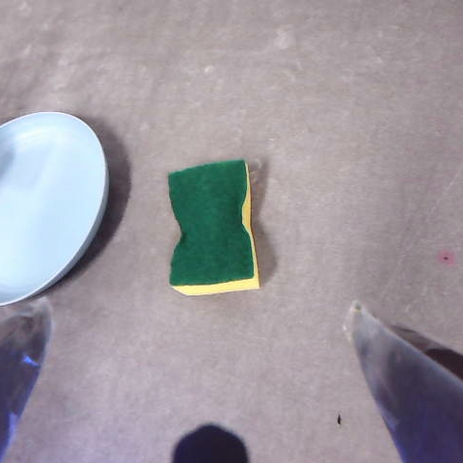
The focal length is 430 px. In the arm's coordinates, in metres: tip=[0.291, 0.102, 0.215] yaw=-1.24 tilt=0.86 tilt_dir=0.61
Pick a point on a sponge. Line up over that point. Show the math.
Sponge: pixel (213, 258)
Spot straight below the gripper: (288, 383)
Error right in the picture ≈ -0.044 m
Error up in the picture ≈ 0.087 m
Picture right, in the arm's axes = (cos(yaw), sin(yaw)) = (cos(-1.24), sin(-1.24)) = (0.325, -0.946)
Picture up, in the arm's axes = (-sin(yaw), cos(yaw)) = (0.946, 0.325)
Move = error right × picture right + error up × picture up = -0.044 × (0.325, -0.946) + 0.087 × (0.946, 0.325) = (0.068, 0.070) m
New position = tip + move = (0.291, 0.102) + (0.068, 0.070) = (0.359, 0.172) m
Distance to move = √(0.068² + 0.070²) = 0.098 m
Already lined up (within 0.02 m)? 0.098 ≥ 0.02, so no
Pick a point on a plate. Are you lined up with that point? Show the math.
Plate: pixel (10, 233)
Spot straight below the gripper: (288, 383)
Error right in the picture ≈ -0.264 m
Error up in the picture ≈ 0.149 m
Picture right, in the arm's axes = (cos(yaw), sin(yaw)) = (cos(-1.24), sin(-1.24)) = (0.325, -0.946)
Picture up, in the arm's axes = (-sin(yaw), cos(yaw)) = (0.946, 0.325)
Move = error right × picture right + error up × picture up = -0.264 × (0.325, -0.946) + 0.149 × (0.946, 0.325) = (0.055, 0.298) m
New position = tip + move = (0.291, 0.102) + (0.055, 0.298) = (0.346, 0.400) m
Distance to move = √(0.055² + 0.298²) = 0.303 m
Lined up (within 0.02 m)? 0.303 ≥ 0.02, so no
